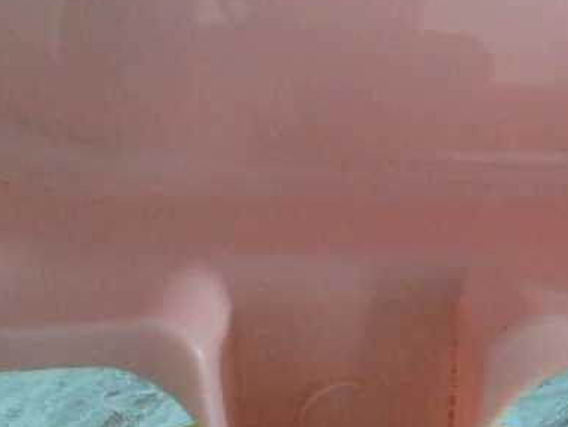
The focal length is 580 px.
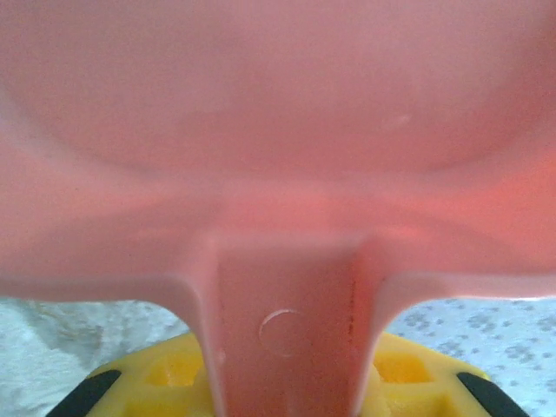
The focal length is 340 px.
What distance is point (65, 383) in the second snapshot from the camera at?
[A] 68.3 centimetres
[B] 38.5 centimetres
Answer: [B]
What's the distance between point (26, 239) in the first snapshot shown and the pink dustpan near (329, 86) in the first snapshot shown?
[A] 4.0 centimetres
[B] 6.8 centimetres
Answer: [A]
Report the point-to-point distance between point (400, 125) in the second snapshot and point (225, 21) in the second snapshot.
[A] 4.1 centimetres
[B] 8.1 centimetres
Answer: [A]
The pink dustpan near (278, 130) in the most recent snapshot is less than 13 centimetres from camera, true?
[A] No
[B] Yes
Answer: [B]
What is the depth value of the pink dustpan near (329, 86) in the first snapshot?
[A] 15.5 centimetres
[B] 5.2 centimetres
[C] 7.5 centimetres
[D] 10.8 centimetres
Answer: [C]
